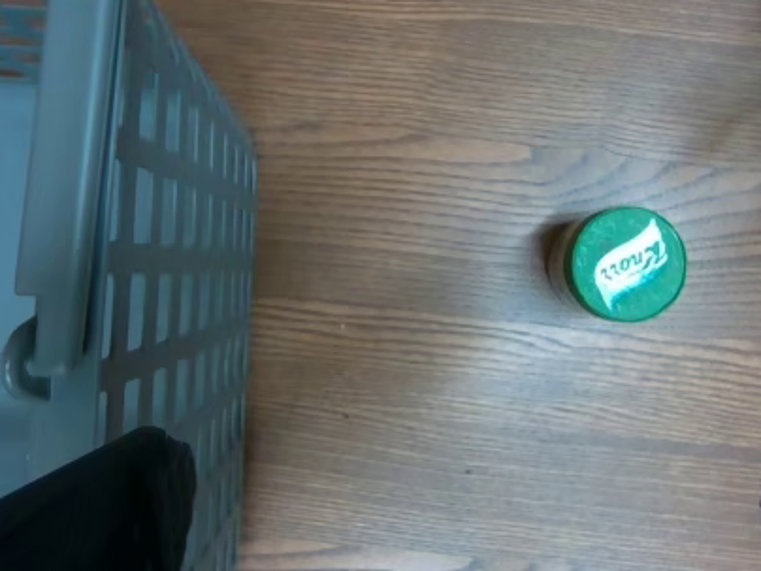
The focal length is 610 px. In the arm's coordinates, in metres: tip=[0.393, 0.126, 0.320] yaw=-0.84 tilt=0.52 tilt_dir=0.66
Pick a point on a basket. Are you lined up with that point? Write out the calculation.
Basket: at (61, 155)
Where the gripper would land: (448, 326)
Gap right in the picture ≈ -0.098 m
Gap up in the picture ≈ 0.058 m
Picture right, in the arm's axes = (cos(yaw), sin(yaw)) = (cos(-0.84), sin(-0.84)) = (0.667, -0.745)
Picture up, in the arm's axes = (-sin(yaw), cos(yaw)) = (0.745, 0.667)
Move = gap right × picture right + gap up × picture up = -0.098 × (0.667, -0.745) + 0.058 × (0.745, 0.667) = (-0.022, 0.112) m
Goal = tip + move = (0.393, 0.126) + (-0.022, 0.112) = (0.371, 0.238) m
Length of the move = √((-0.022)² + 0.112²) = 0.114 m
Lined up (within 0.02 m)? 0.114 ≥ 0.02, so no
